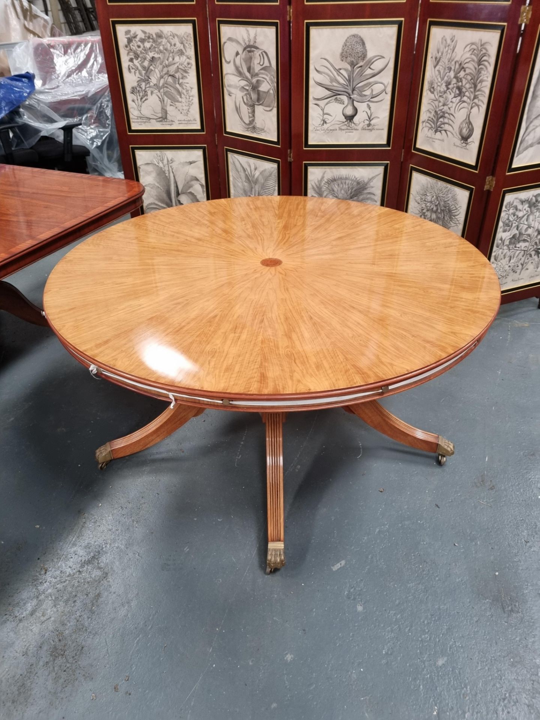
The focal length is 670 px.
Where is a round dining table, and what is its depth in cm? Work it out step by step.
Pixel: (270, 315)
Edges: (47, 319), (497, 308)
Span in the image = sqrt((497 - 47)^2 + (319 - 308)^2) = 450 px
Actual span ≈ 126.2 cm
Distance from the camera = focal length * actual span / span in the image = 670 * 126.2 / 450 = 187.9 cm
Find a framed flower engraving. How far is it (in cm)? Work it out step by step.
Pixel: (457, 89)
Edges: (446, 158), (467, 23)
Span in the image = sqrt((467 - 446)^2 + (158 - 23)^2) = 137 px
Actual span ≈ 55.3 cm
Distance from the camera = focal length * actual span / span in the image = 670 * 55.3 / 137 = 270.4 cm
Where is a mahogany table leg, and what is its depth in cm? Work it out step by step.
Pixel: (274, 490)
Edges: (274, 413), (274, 569)
Span in the image = 569 - 413 = 156 px
Actual span ≈ 47.5 cm
Distance from the camera = focal length * actual span / span in the image = 670 * 47.5 / 156 = 204.0 cm
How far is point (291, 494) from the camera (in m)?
2.23
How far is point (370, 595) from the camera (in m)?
1.94
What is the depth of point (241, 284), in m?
1.96
